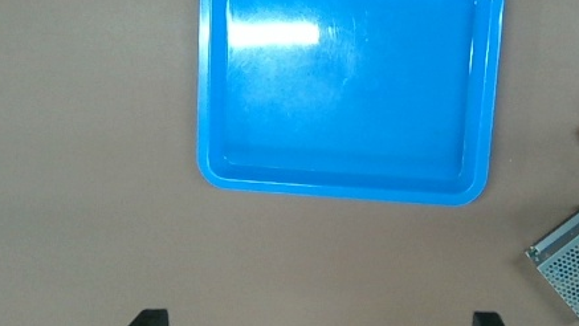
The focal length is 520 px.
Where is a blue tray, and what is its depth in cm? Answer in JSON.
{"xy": [346, 70], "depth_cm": 59.9}
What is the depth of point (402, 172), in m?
0.611
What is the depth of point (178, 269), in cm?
64.4
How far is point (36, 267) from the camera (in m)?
0.654
